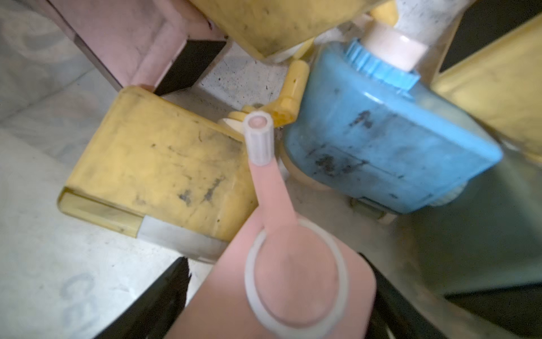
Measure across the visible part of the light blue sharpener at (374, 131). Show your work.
True span: about 8.3 cm
Edge pixels: (304, 92), (466, 182)
Span in pixels = sqrt((466 - 304)^2 + (182 - 92)^2) = 185 px
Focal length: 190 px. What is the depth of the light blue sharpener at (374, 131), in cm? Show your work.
Depth = focal length * true span / span in pixels = 190 * 8.3 / 185 = 8.5 cm
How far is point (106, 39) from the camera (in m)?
0.092
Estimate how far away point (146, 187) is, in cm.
8.0
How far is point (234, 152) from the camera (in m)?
0.093
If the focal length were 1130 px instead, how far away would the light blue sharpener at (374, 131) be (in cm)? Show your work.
Depth = focal length * true span / span in pixels = 1130 * 8.3 / 185 = 50.7 cm
